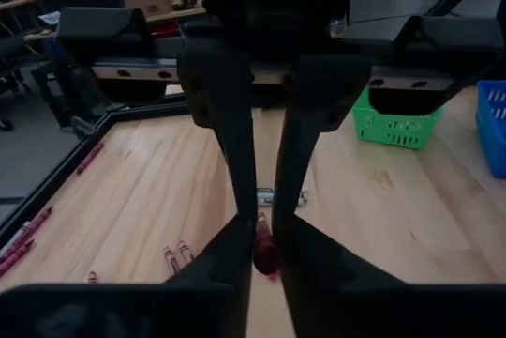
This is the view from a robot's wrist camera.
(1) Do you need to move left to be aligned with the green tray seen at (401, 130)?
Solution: No.
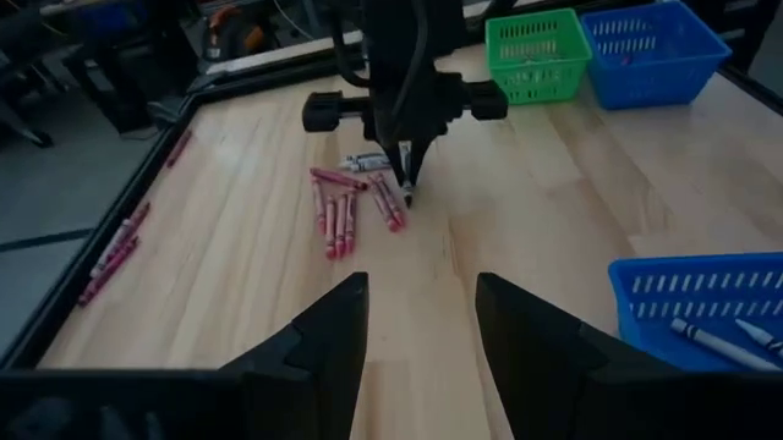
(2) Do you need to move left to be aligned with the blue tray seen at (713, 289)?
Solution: No.
